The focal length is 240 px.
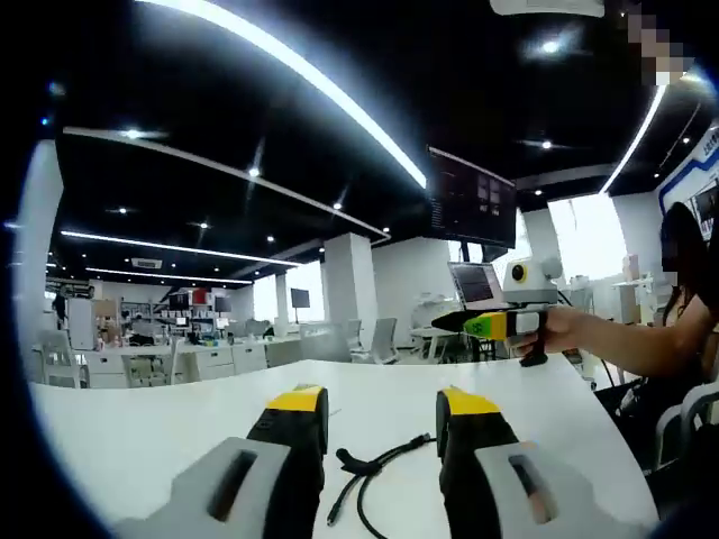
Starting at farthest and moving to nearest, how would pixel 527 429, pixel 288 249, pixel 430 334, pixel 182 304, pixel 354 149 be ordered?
pixel 288 249 → pixel 182 304 → pixel 354 149 → pixel 430 334 → pixel 527 429

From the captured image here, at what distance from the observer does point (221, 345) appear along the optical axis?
1.88 meters

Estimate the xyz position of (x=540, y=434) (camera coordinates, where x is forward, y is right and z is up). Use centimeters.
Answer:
(24.3, 25.3, -24.4)

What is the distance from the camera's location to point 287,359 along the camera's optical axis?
2414mm

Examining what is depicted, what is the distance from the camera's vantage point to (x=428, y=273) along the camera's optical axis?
15.639 ft

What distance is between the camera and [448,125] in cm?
215.9

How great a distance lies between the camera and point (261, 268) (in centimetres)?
592.7

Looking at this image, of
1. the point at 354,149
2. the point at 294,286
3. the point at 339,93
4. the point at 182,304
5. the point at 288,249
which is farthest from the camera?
the point at 294,286

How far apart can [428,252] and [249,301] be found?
5.13 meters

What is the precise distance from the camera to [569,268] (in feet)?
11.26

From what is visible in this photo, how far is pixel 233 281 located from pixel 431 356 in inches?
237.67

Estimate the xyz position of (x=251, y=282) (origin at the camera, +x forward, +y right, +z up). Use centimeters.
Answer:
(620.5, -372.9, -14.8)

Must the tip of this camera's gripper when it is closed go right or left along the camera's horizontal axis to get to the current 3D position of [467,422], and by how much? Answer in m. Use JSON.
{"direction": "right", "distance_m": 0.036}

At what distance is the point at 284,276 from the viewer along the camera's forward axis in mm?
6190

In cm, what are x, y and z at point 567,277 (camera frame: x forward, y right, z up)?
(344.0, 357.1, -1.1)

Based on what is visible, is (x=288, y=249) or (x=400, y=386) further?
(x=288, y=249)

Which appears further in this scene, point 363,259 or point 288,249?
point 288,249

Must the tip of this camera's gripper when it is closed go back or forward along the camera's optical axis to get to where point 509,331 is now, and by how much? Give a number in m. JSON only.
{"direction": "forward", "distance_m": 0.096}

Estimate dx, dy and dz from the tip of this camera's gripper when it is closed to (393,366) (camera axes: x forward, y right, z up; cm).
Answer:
(77.3, 6.1, -30.5)

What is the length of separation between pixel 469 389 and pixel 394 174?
10.313 feet

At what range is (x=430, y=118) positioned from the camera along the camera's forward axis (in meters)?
2.07

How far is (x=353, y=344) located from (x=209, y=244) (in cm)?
386.2

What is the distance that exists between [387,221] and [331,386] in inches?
159.72

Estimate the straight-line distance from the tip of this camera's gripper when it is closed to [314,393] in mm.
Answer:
38

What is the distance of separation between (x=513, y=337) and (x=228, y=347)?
231.8 cm

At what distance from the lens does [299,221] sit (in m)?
4.13

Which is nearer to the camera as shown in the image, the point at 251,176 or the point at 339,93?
the point at 339,93
